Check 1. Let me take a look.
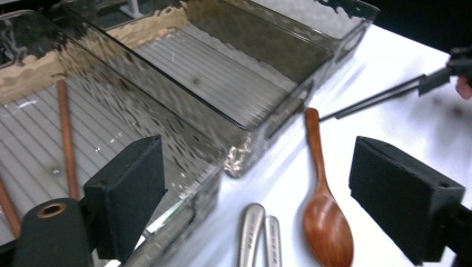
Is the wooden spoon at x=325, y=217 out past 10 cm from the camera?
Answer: Yes.
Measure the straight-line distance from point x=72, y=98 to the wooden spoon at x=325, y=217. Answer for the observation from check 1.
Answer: About 28.8 cm apart.
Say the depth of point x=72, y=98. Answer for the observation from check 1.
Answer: About 26.7 cm.
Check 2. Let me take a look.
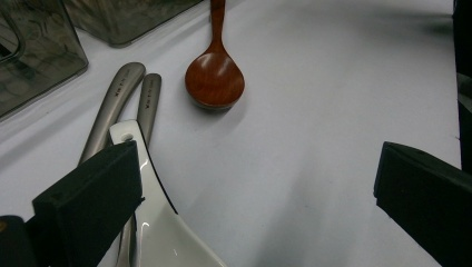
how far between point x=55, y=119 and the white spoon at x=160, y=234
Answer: My estimate is 10.7 cm.
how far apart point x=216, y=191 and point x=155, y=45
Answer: About 14.4 cm apart.
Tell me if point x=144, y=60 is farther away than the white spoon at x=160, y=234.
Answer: Yes.
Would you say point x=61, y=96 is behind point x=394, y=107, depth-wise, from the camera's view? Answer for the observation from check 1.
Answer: No.
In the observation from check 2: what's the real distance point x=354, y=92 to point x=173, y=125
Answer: Best guess: 15.0 cm.
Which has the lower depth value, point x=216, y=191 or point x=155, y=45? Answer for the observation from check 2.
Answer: Point x=216, y=191, by the look of it.
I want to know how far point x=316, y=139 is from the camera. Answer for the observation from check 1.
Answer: 26.7 cm or so.
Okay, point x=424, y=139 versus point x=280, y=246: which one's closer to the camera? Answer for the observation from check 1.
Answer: Going with point x=280, y=246.
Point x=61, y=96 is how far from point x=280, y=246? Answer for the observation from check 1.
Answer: They're about 27.2 cm apart.
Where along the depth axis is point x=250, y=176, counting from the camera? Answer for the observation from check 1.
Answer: That's 23.6 cm.
